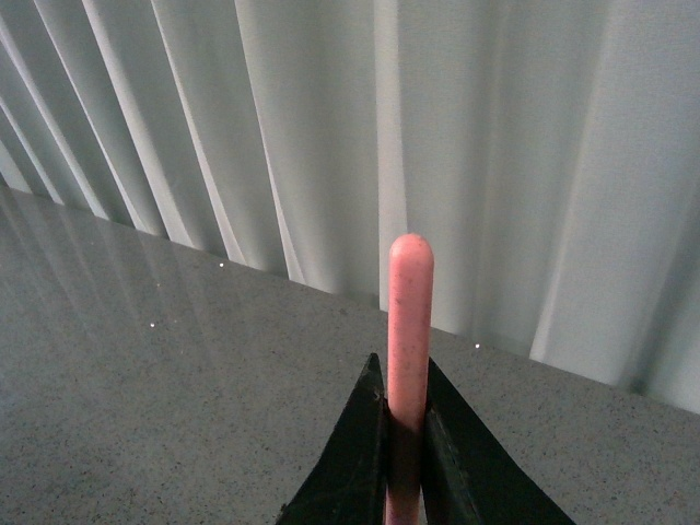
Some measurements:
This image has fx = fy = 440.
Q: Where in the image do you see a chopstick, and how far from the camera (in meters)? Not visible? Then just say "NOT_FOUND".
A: (x=410, y=317), 0.08 m
